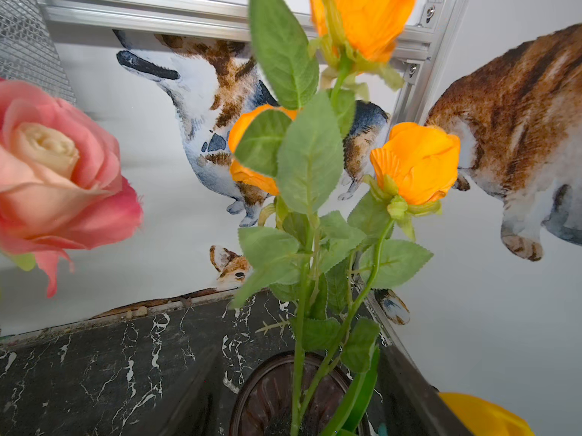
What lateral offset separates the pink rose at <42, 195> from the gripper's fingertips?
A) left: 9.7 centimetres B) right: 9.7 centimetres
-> A)
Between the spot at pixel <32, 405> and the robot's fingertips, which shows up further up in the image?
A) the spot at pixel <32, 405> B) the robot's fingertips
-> B)
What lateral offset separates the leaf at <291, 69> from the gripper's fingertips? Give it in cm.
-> Left: 1.0 centimetres
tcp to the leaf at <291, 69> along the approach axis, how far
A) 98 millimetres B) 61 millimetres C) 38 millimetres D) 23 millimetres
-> B)
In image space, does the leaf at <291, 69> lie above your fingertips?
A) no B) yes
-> B)
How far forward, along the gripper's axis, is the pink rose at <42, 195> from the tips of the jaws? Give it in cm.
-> 2.1 centimetres
